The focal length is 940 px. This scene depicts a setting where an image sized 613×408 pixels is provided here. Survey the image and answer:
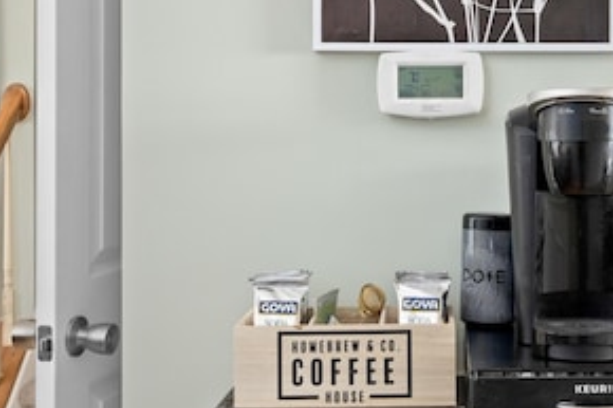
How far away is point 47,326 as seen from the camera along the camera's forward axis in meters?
1.58

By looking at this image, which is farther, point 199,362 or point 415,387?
point 199,362

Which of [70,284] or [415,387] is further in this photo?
[70,284]

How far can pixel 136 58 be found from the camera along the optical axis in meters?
1.55

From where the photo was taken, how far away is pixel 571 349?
3.83 feet

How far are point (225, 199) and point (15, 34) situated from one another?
247cm

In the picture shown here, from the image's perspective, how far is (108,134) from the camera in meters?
1.78

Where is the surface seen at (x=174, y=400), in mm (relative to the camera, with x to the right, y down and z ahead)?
(-206, 312, 1582)

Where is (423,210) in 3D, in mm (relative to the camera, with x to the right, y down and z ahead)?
(189, 10, 1516)

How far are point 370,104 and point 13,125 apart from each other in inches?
96.0

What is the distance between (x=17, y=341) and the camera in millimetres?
1663

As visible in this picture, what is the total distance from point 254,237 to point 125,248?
205mm

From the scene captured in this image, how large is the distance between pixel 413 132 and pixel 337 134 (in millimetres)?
122

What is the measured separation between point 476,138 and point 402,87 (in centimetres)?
15

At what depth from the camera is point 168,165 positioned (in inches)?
61.2

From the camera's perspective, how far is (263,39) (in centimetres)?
153

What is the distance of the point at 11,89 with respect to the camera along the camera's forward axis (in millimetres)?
3666

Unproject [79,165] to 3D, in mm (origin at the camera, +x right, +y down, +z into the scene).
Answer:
(-378, -67, 1665)

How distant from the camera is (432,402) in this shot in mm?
1275

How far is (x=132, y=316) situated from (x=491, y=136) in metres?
0.64

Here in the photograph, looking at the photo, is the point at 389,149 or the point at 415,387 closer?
the point at 415,387
